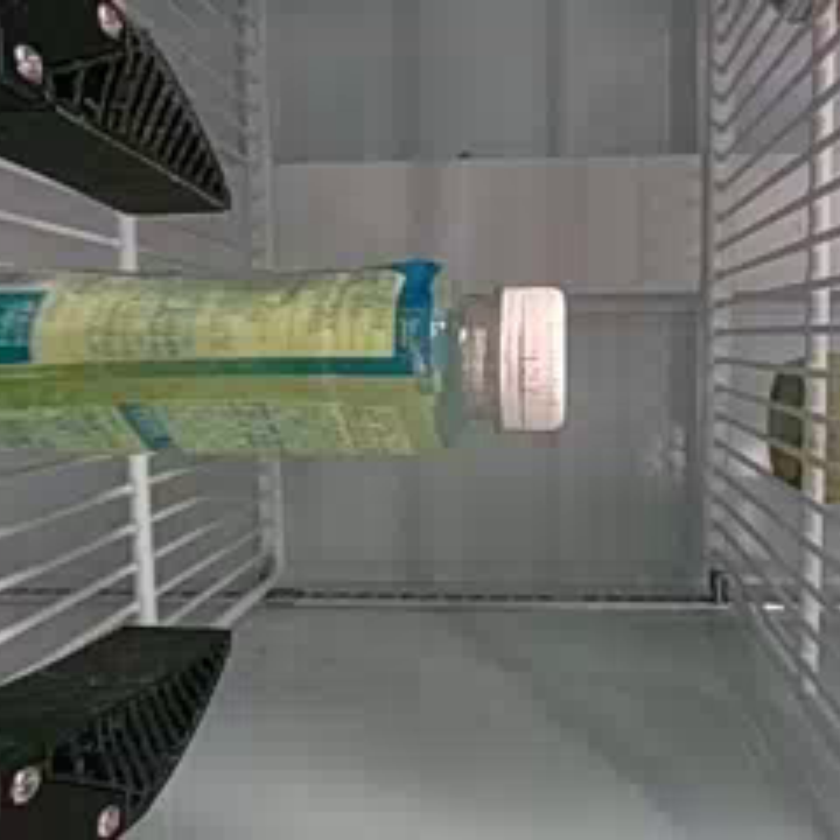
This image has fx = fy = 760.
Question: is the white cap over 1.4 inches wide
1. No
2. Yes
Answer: 1

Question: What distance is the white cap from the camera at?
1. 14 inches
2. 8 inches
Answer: 2

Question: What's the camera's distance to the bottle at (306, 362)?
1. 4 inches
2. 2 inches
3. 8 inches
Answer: 3

